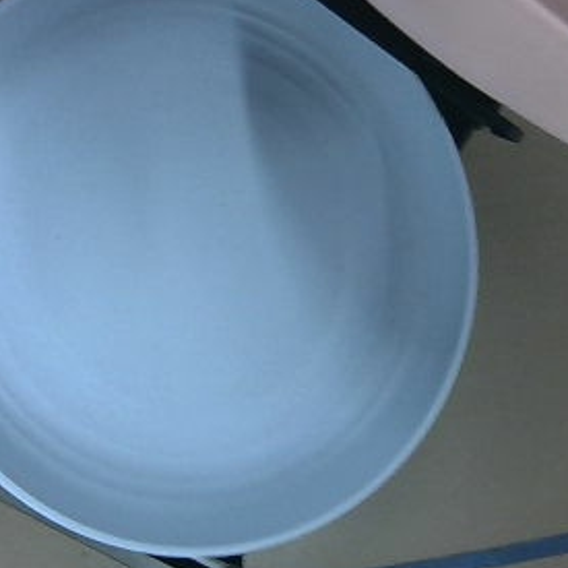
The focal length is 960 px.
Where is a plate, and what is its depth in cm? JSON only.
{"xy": [184, 226], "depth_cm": 35.5}
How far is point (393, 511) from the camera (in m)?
0.416
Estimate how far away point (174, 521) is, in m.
0.327
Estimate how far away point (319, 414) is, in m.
0.356
